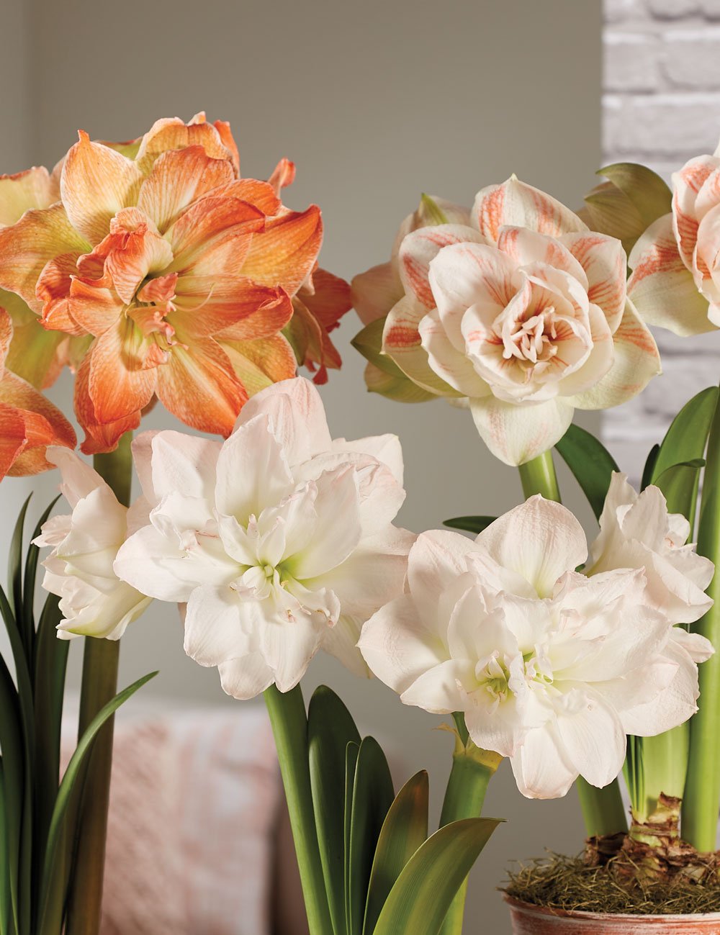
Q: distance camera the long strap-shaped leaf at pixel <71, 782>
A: 87.1 cm.
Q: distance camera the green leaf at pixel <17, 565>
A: 98.6 cm.
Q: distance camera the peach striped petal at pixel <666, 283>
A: 88.0 cm.
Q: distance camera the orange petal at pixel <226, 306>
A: 85.7 cm.
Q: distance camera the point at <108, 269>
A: 81.4 cm.
